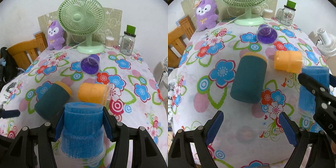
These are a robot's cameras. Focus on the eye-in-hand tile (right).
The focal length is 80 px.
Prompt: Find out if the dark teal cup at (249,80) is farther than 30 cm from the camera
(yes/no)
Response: no

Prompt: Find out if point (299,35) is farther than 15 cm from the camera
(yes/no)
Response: yes

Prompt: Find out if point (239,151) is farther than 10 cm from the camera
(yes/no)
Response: yes

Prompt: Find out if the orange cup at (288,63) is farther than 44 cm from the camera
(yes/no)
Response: no

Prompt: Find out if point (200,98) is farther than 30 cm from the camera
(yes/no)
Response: no

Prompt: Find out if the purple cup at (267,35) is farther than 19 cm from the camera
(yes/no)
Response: yes

